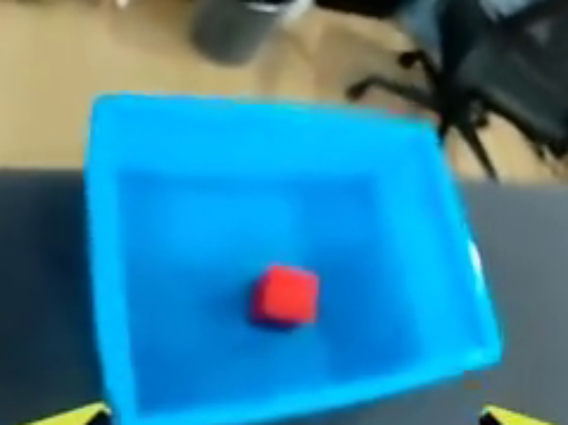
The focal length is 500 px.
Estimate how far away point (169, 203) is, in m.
0.30
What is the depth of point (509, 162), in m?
1.74
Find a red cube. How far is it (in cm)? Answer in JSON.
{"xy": [279, 293], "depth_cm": 28.2}
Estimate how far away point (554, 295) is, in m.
0.45
